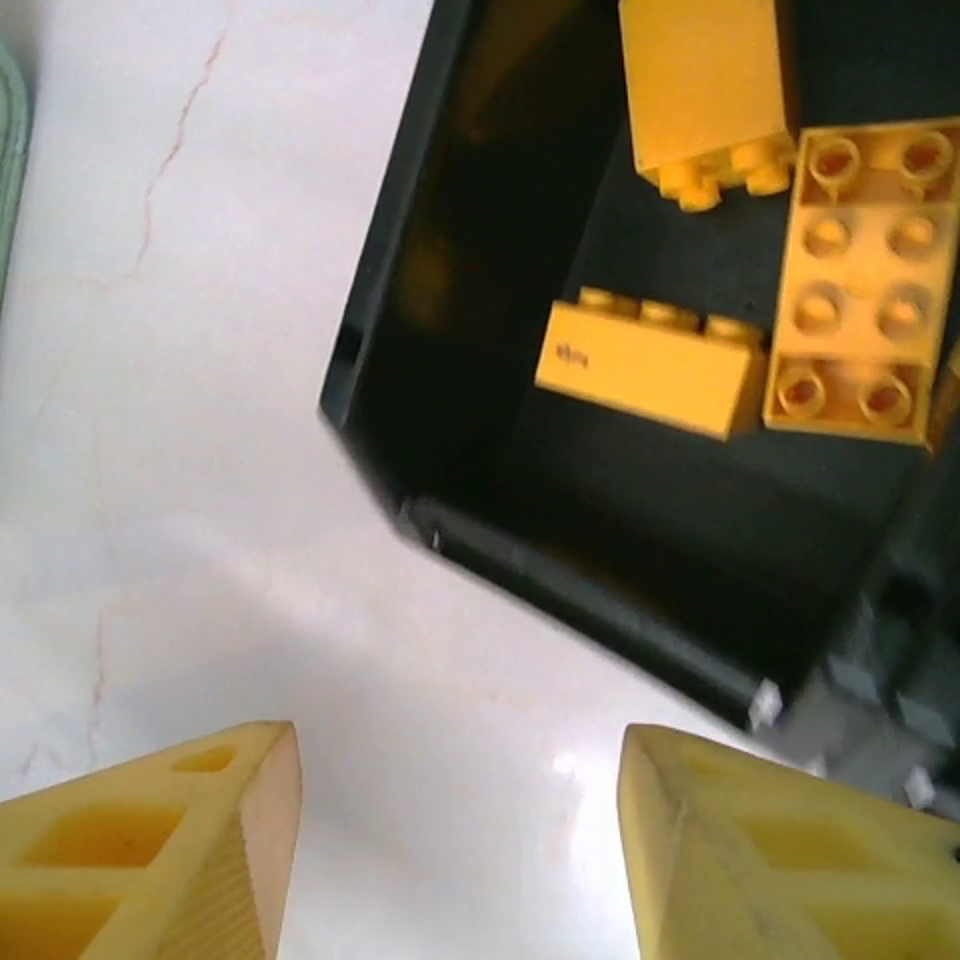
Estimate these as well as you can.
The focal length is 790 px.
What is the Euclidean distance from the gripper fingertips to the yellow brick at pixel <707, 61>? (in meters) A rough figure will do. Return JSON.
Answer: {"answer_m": 0.15}
